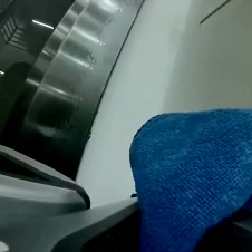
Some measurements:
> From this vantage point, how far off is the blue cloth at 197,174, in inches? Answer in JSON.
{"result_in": 2.6}
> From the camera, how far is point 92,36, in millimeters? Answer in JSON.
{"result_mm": 222}
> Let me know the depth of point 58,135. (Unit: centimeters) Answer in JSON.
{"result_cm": 20.4}
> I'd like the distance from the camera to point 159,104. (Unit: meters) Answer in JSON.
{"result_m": 0.272}
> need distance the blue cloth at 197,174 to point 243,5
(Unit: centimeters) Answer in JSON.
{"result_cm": 21.1}
